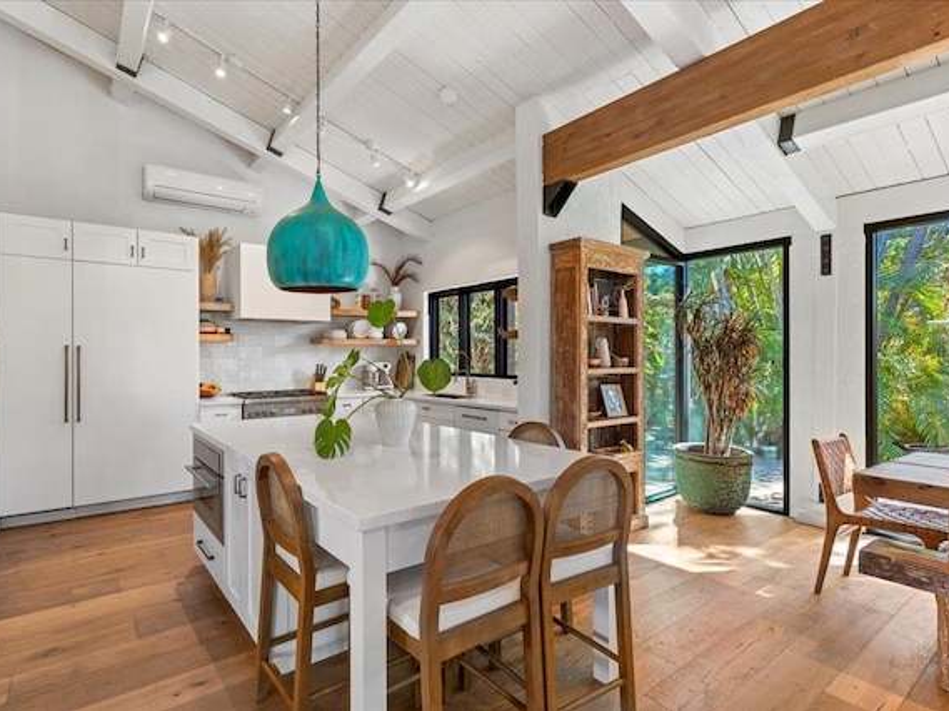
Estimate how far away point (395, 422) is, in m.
2.303
